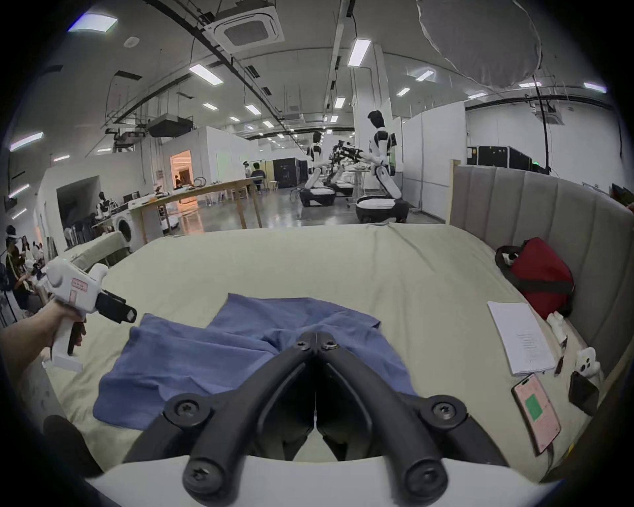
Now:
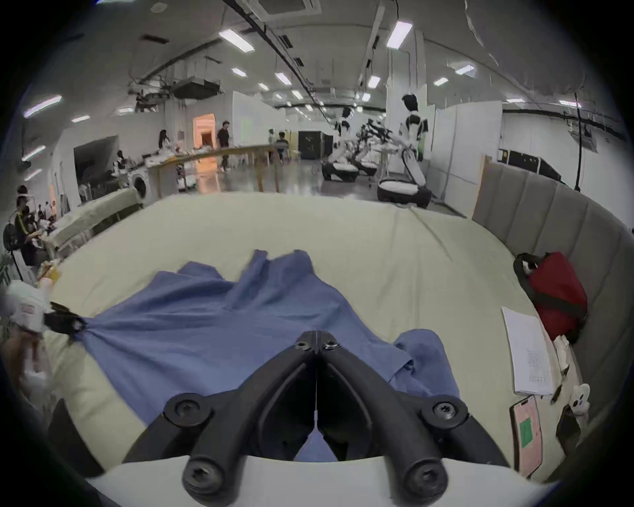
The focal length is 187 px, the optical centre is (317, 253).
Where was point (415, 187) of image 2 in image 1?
[392, 201]
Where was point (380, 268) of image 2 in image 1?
[367, 289]
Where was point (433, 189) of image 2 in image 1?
[409, 199]
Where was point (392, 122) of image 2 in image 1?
[361, 140]
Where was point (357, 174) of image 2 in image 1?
[334, 196]
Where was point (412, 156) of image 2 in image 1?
[384, 171]
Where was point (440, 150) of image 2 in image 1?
[411, 160]
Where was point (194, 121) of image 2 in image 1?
[172, 159]
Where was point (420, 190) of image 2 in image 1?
[397, 203]
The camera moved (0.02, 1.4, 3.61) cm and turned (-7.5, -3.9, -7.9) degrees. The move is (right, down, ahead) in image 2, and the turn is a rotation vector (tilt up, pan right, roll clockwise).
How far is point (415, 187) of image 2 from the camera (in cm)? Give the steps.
In image 1: (392, 201)
Lens distortion: too large to triangulate
Depth ≈ 205.2 cm
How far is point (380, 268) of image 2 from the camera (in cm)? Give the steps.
In image 1: (367, 289)
Lens distortion: small
Without the rotation = (367, 289) rotated by (7.5, 3.9, 7.9) degrees = (376, 272)
Disparity in x = 376 - 380 = -4 px, too small to triangulate
Depth ≈ 41.9 cm
